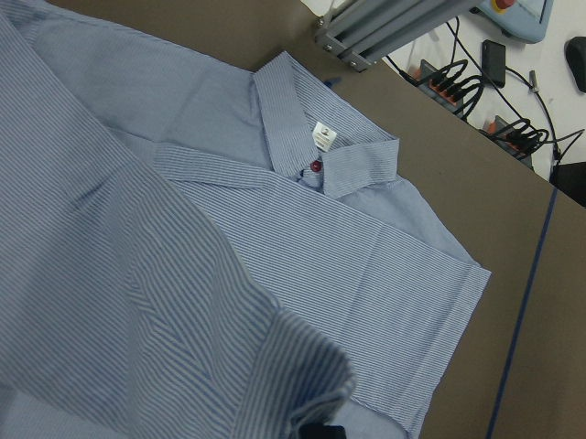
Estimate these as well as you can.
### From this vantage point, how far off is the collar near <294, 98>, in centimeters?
Roughly 41.9 centimeters

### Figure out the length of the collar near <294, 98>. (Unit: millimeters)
Roughly 158 millimeters

